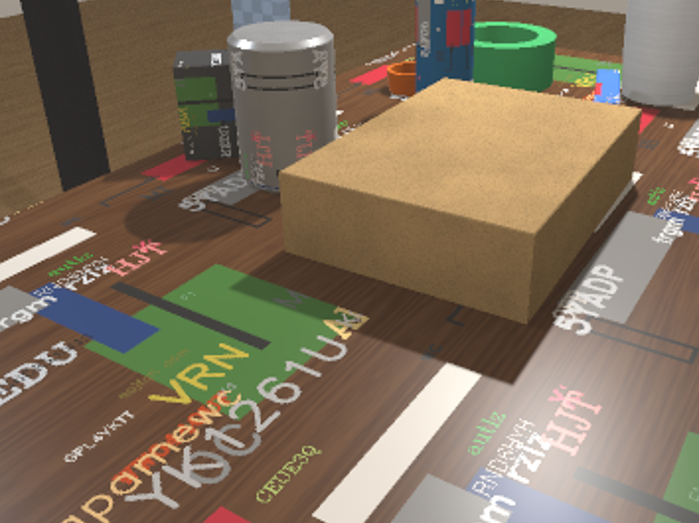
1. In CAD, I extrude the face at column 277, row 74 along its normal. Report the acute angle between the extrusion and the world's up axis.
About 90 deg
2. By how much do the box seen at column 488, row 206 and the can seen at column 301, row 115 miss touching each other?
About 32mm
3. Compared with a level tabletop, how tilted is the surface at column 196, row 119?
About 90 deg
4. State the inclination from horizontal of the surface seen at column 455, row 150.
About 0 deg
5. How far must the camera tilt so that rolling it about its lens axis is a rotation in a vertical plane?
About 30 deg
